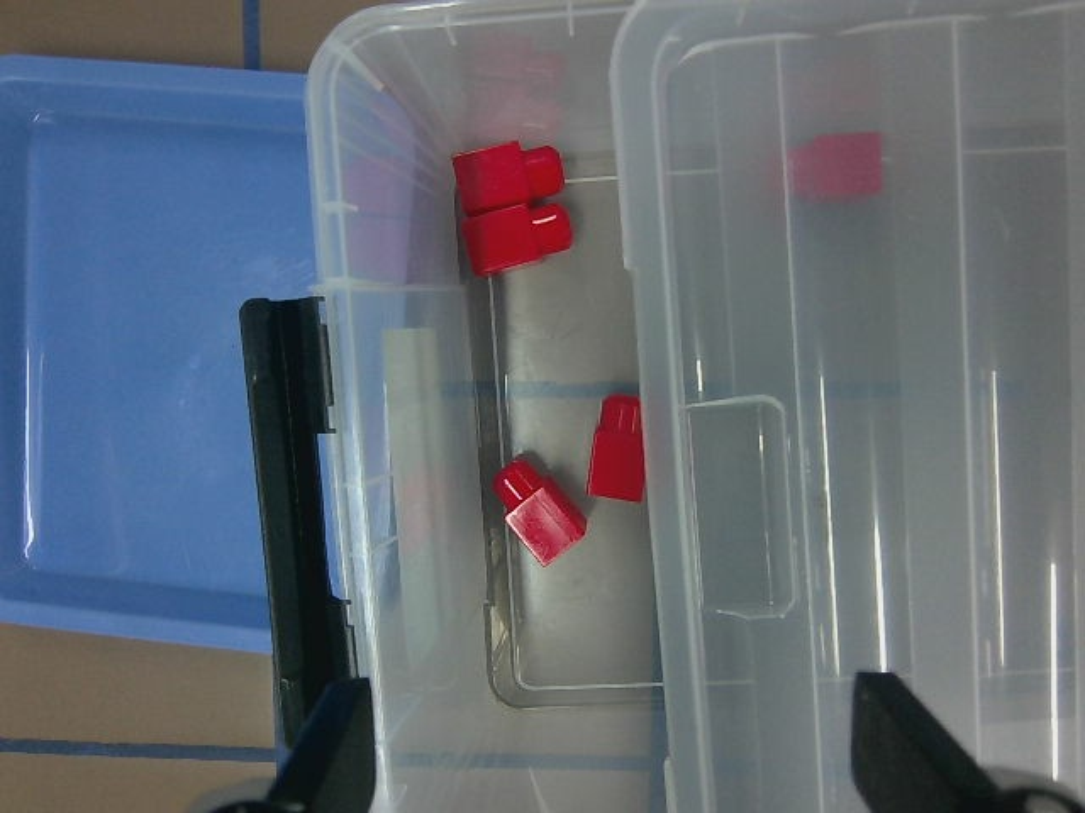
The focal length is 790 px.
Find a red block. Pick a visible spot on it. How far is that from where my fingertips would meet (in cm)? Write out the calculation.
Where the fingertips would meet: at (608, 691), depth ≈ 16.0 cm
Red block: at (545, 517), depth ≈ 43.8 cm
Ahead = object depth - fingertip depth = 43.8 - 16.0 = 27.8 cm
Right of the fingertips ≈ -1.4 cm
Down from the fingertips ≈ 0.3 cm
Distance = √(ahead² + right² + down²) = √(27.8² + (-1.4)² + 0.3²) = 27.8 cm
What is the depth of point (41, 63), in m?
0.439
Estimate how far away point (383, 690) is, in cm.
31.7
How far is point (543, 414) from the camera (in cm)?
46.6
